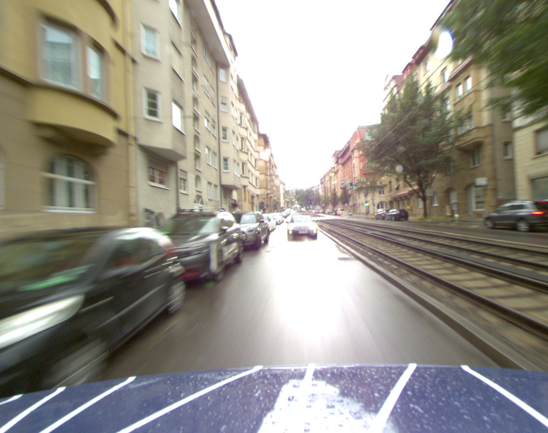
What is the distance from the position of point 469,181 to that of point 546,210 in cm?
1395

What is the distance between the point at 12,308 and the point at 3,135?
6.53 metres

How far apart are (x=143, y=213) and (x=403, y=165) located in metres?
23.1

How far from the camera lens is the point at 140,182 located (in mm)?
13245

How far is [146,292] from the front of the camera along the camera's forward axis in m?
4.09

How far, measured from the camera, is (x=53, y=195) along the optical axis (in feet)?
29.7

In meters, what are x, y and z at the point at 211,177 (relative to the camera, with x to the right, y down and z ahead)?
(-4.58, -3.06, 24.14)

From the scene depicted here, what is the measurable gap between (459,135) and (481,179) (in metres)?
4.25

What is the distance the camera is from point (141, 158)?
13496 millimetres

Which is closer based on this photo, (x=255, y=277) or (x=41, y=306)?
(x=41, y=306)

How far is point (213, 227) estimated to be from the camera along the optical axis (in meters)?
8.56

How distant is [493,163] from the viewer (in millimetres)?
22752

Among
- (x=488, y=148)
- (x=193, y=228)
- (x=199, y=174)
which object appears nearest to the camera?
(x=193, y=228)

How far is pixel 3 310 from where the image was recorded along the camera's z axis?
2823 millimetres

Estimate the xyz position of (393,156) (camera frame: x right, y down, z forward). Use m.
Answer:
(11.05, -5.50, 26.08)

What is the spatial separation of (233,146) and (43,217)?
20.5 meters

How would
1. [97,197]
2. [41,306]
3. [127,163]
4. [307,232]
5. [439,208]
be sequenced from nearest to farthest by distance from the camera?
[41,306] < [97,197] < [127,163] < [307,232] < [439,208]

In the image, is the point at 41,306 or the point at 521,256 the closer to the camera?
the point at 41,306

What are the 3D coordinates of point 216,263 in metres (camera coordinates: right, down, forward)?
(-1.20, 1.03, 6.81)

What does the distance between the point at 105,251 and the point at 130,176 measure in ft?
31.6

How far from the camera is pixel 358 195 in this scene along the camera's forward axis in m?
75.4

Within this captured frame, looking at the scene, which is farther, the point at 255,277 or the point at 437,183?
the point at 437,183

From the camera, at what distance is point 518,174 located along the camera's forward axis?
1972cm
